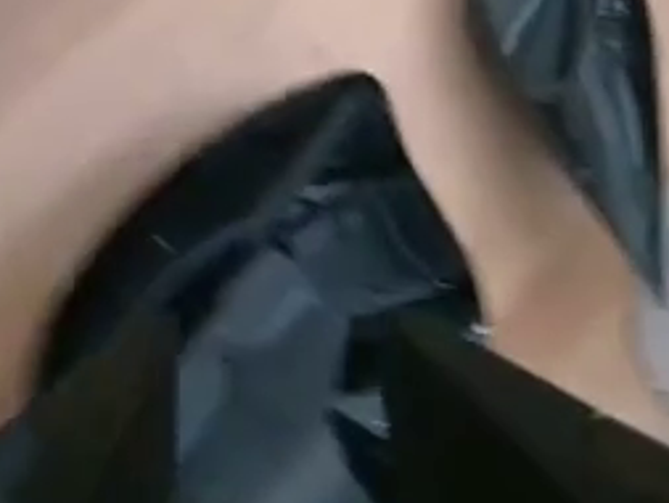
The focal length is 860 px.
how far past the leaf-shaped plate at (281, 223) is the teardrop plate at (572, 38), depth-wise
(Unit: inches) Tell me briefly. My estimate is 2.3 inches.
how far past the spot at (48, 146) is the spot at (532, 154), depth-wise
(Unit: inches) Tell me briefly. My estimate is 2.6 inches.
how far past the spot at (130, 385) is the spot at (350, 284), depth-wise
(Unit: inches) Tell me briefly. My estimate is 2.7 inches.
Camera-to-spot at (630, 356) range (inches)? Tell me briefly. Roughly 9.3 inches.
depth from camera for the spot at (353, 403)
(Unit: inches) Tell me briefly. The depth is 6.1 inches.
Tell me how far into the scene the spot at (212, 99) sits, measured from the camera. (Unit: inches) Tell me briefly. Maybe 6.5 inches.
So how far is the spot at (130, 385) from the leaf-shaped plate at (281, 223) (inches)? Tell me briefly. They're about 2.5 inches apart.
